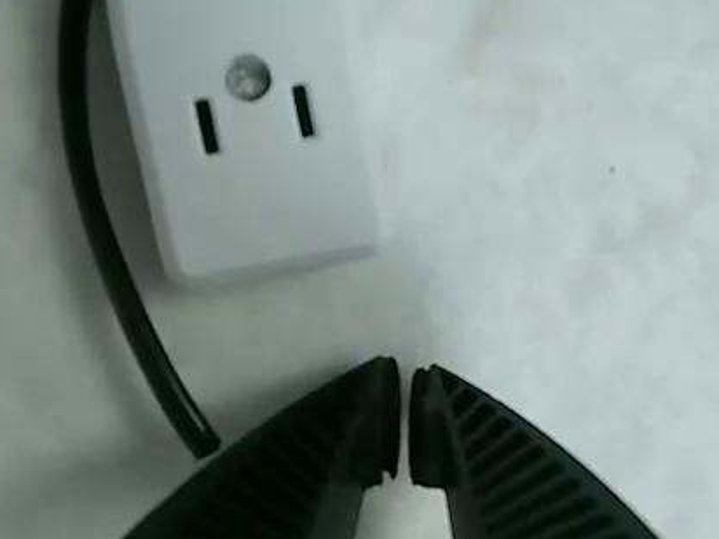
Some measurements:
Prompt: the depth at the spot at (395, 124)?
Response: 126 mm.

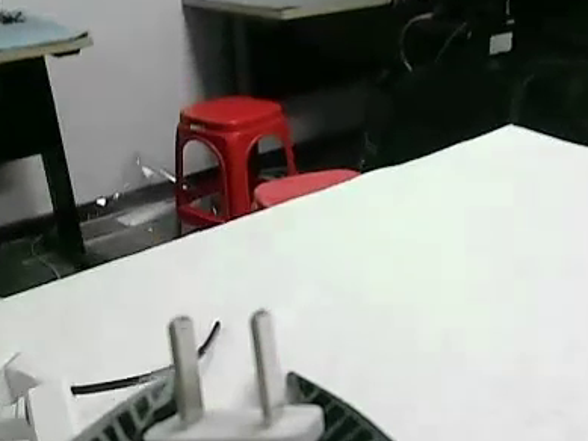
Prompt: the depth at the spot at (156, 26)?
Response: 2308 mm.

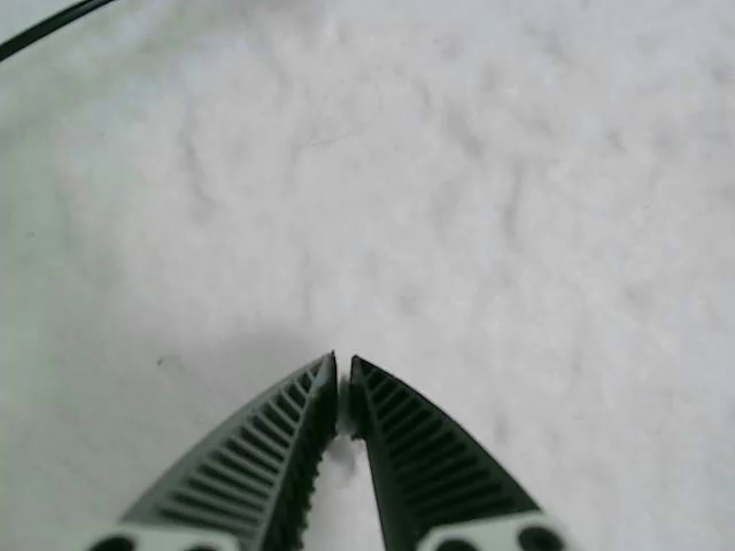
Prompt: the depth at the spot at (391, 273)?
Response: 143 mm.

